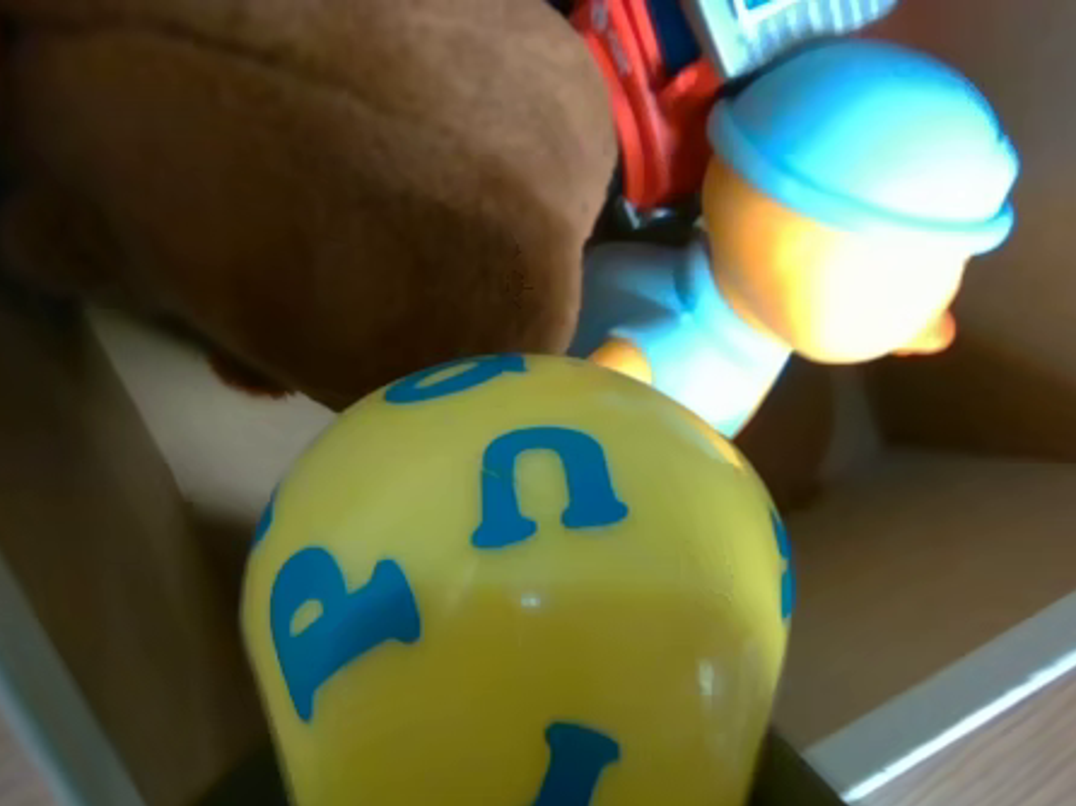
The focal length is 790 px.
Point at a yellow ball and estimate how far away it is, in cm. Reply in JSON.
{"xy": [519, 577], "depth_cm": 5.9}
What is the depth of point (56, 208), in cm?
12.2
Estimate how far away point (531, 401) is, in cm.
6.9
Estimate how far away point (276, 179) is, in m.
0.112
